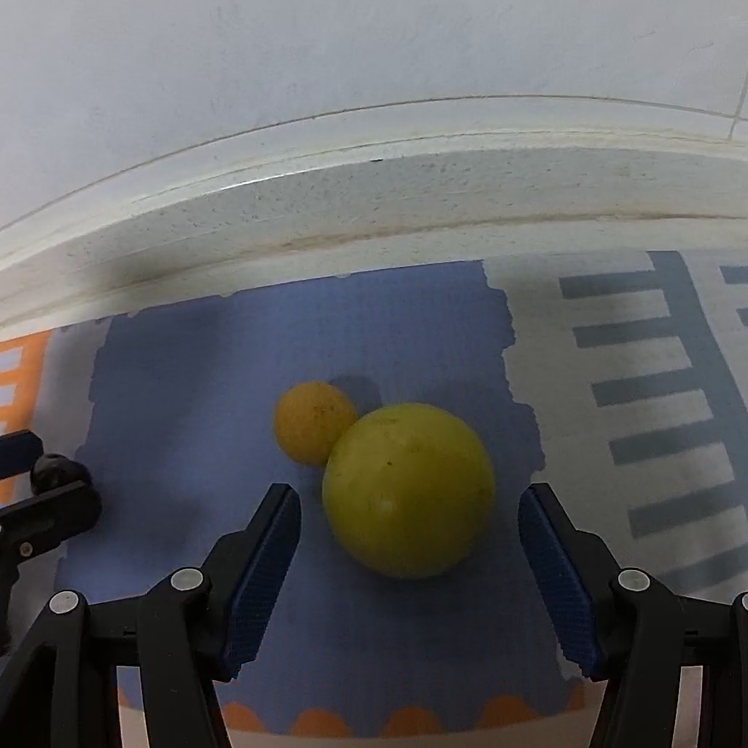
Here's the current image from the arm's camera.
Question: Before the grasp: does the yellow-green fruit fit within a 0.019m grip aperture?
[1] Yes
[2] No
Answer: 2

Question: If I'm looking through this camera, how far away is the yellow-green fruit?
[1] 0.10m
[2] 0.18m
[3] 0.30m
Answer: 1

